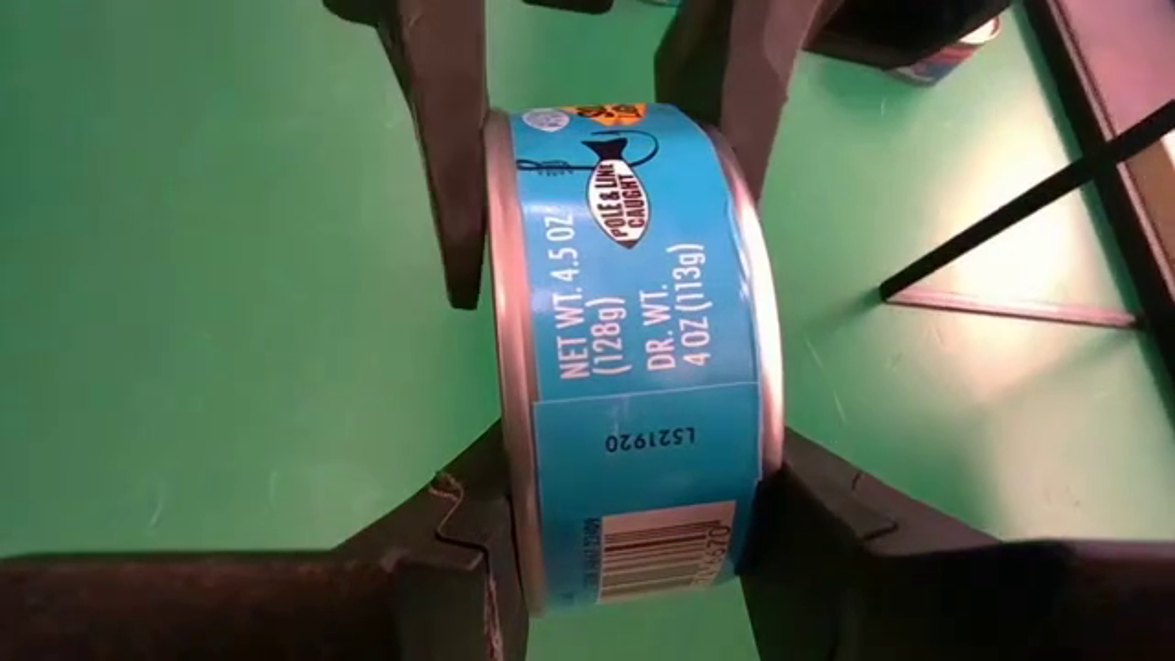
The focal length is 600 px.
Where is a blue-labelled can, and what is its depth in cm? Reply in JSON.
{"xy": [634, 294], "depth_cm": 6.9}
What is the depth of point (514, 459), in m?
0.069
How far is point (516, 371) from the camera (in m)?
0.067
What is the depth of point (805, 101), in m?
0.397
